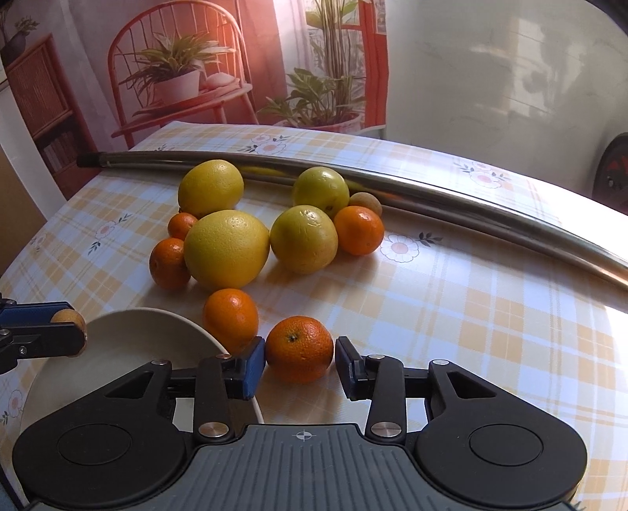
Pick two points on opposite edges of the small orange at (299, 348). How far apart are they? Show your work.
Real size: about 3.5 cm
Edge pixels: (299, 315), (299, 383)
Size in the image = 383 - 315 = 68 px
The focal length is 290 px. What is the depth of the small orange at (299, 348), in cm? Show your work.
Depth = focal length * real size / size in the image = 290 * 3.5 / 68 = 14.9 cm
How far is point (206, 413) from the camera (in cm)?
6.4
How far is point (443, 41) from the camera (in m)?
0.767
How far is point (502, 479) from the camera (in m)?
0.033
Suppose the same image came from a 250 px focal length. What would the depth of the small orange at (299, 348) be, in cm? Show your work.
Depth = focal length * real size / size in the image = 250 * 3.5 / 68 = 12.9 cm
